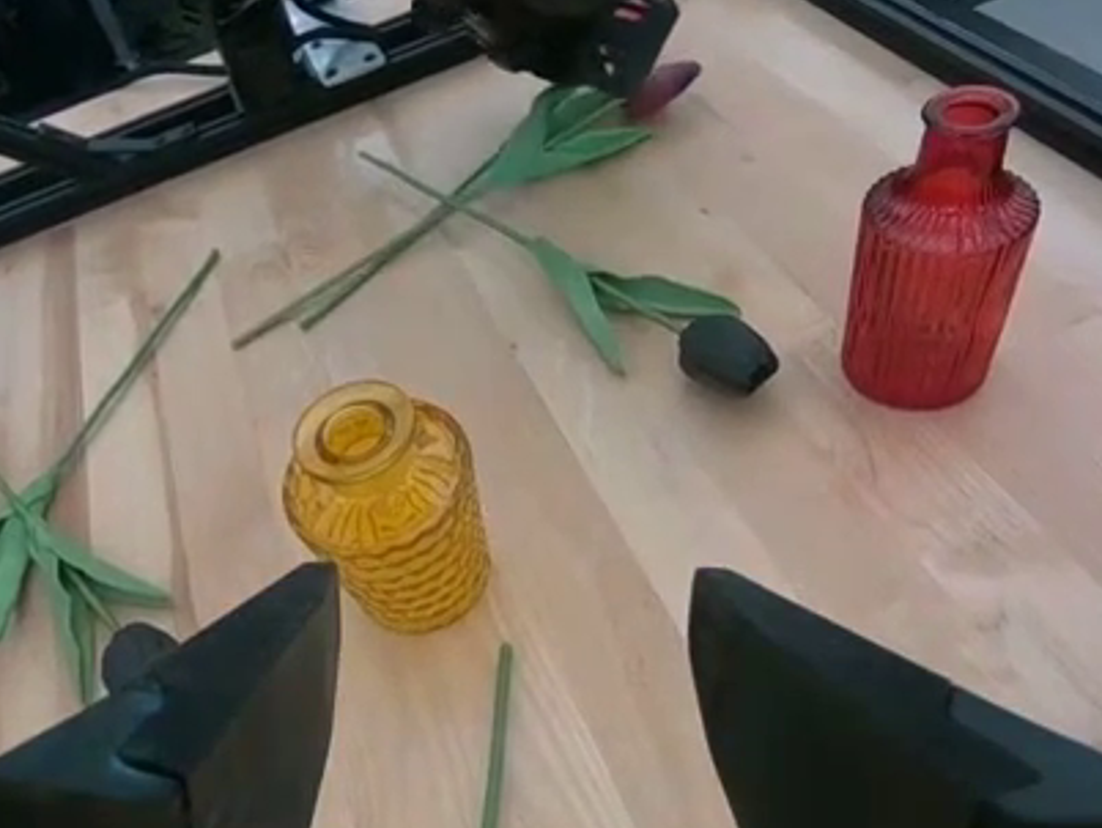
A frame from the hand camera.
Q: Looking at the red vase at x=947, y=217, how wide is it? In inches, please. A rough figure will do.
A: 2 inches.
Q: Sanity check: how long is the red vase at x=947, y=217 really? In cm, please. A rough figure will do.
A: 13 centimetres.
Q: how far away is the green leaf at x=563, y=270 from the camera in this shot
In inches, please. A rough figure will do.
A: 19 inches.
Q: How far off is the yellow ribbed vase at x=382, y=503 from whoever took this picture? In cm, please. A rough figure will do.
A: 31 centimetres.
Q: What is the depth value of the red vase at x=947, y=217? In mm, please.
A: 317 millimetres.
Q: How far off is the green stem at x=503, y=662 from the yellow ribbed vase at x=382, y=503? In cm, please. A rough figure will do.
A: 9 centimetres.
